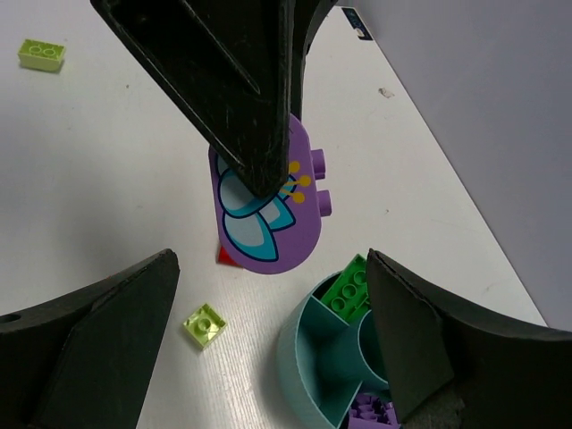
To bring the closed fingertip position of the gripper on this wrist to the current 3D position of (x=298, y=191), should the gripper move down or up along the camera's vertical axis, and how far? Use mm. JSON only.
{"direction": "up", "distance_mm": 27}

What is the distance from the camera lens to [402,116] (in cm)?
62.9

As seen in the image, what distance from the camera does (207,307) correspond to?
0.350 meters

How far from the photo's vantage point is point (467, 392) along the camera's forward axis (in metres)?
0.068

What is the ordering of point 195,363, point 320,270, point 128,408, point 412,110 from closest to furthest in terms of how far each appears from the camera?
point 128,408, point 195,363, point 320,270, point 412,110

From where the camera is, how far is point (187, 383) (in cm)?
32.8

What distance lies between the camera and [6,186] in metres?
0.375

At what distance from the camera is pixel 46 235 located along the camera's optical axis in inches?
14.20

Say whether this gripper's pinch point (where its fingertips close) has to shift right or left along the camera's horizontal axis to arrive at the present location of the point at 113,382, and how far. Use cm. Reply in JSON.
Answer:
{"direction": "left", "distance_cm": 4.1}

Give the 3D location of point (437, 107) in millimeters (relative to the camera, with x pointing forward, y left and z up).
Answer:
(617, -268, 199)

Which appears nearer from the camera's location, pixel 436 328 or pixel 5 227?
pixel 436 328

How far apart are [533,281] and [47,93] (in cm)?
71.2

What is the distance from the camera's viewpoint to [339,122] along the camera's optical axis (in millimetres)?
572

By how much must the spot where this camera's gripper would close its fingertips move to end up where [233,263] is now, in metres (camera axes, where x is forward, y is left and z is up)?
(0.248, 0.053, -0.033)

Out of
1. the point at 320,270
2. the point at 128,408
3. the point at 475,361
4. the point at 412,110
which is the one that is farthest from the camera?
the point at 412,110

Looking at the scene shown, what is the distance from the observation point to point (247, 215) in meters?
0.129

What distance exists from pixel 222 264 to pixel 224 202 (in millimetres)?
277

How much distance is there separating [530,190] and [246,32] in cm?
51.6

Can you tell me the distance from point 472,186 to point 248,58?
554 millimetres

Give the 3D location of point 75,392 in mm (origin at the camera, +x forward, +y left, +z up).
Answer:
(78, 48, -39)

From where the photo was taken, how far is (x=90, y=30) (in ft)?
1.731

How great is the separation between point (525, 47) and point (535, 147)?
0.135 meters

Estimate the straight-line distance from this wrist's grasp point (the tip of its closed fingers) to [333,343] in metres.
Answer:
0.195

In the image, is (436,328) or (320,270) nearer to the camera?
(436,328)

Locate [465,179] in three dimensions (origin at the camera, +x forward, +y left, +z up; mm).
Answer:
(582, -299, 68)

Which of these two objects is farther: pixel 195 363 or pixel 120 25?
pixel 195 363

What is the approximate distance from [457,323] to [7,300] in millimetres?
390
